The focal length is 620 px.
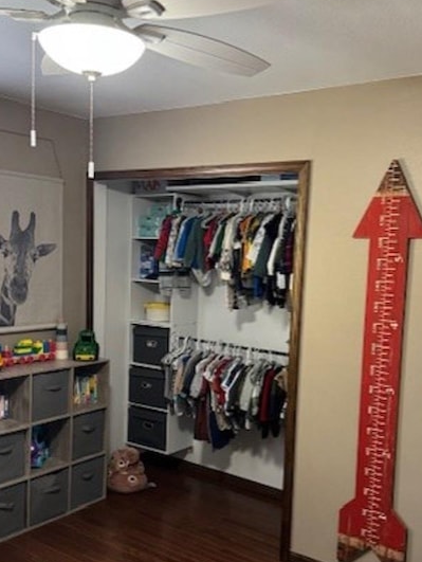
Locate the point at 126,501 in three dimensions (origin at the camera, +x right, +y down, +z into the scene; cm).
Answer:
(-56, 147, 403)

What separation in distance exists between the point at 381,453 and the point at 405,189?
49.7 inches

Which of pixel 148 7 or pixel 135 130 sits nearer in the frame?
pixel 148 7

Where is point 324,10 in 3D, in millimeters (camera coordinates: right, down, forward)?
(380, -910, 2153)

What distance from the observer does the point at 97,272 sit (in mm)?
4296

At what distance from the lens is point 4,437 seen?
3.40 meters

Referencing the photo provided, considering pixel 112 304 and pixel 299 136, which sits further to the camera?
pixel 112 304

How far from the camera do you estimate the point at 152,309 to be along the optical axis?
176 inches

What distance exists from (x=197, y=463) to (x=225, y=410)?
0.83 m

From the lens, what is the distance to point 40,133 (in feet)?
12.9

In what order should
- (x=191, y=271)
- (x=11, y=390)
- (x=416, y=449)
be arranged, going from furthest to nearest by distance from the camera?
(x=191, y=271) > (x=11, y=390) > (x=416, y=449)

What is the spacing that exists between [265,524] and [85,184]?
251 cm

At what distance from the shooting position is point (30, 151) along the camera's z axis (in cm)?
385

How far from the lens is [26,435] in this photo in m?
3.50

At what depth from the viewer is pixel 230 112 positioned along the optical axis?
3.52m

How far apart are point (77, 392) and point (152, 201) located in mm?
1518

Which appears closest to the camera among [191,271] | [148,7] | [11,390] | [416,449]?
[148,7]

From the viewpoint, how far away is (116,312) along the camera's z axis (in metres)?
4.43

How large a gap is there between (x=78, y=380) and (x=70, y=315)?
0.48 metres

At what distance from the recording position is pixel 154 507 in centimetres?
395

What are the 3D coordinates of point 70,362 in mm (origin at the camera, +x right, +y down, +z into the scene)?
(-891, 517, 3870)

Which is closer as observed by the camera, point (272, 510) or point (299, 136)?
point (299, 136)

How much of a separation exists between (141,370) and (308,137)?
83.2 inches
